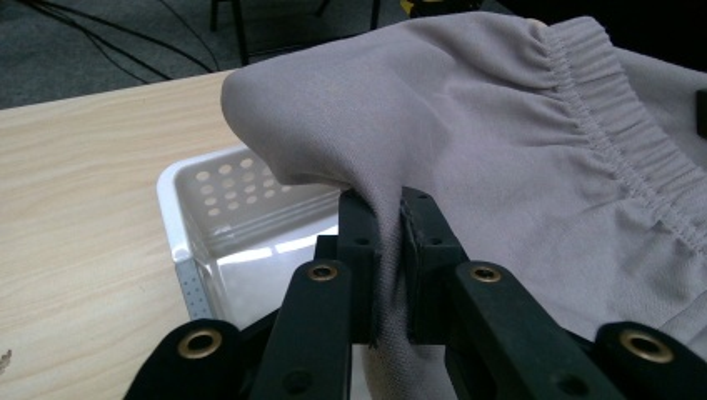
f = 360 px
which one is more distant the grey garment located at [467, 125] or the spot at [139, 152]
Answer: The spot at [139, 152] sits farther back.
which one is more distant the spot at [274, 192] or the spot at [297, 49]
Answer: The spot at [297, 49] sits farther back.
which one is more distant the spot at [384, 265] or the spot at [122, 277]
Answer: The spot at [122, 277] sits farther back.
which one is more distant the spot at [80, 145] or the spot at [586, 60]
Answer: The spot at [80, 145] sits farther back.
